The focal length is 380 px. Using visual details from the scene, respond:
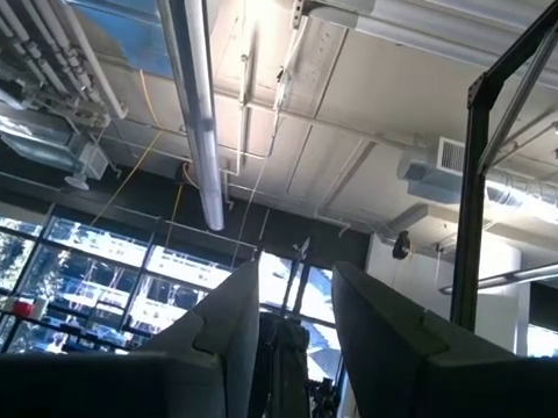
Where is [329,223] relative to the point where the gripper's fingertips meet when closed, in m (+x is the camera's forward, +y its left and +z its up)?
(3.927, -0.528, -0.135)

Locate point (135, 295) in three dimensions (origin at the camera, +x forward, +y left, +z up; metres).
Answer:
(3.542, 1.375, -0.829)

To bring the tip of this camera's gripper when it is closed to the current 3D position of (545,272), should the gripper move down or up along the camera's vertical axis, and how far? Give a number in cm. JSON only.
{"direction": "down", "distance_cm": 45.8}

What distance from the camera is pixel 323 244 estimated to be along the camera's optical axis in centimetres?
396.5

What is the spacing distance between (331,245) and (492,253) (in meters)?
1.48

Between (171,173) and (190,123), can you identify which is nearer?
(190,123)

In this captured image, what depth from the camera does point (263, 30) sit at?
216.3 cm

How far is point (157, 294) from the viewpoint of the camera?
11.752ft

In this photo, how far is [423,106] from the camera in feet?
7.82

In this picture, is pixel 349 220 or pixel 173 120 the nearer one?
pixel 173 120

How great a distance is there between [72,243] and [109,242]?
0.36 m

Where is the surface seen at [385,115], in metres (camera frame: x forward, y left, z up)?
(2.531, -0.706, 0.623)

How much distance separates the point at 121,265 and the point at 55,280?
628mm

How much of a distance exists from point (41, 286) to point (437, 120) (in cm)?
369.5

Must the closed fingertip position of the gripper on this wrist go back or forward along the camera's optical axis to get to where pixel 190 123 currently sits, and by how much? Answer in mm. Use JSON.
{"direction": "forward", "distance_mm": 2154}

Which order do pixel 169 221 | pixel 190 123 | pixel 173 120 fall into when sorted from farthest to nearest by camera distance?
1. pixel 169 221
2. pixel 173 120
3. pixel 190 123

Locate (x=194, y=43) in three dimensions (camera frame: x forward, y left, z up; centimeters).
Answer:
(172.1, 38.9, 76.2)

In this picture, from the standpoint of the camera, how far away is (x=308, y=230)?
4.00 metres

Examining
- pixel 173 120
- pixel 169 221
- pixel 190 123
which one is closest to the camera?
pixel 190 123

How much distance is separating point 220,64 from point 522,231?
9.319 ft

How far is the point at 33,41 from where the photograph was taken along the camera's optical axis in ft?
7.69

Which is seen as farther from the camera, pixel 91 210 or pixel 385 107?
pixel 91 210

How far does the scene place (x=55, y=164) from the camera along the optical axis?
11.868 ft

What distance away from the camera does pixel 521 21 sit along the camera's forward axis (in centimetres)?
142.9

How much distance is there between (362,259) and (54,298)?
3.05 m

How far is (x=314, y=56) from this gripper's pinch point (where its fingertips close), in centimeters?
233.8

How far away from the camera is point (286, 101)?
2.64m
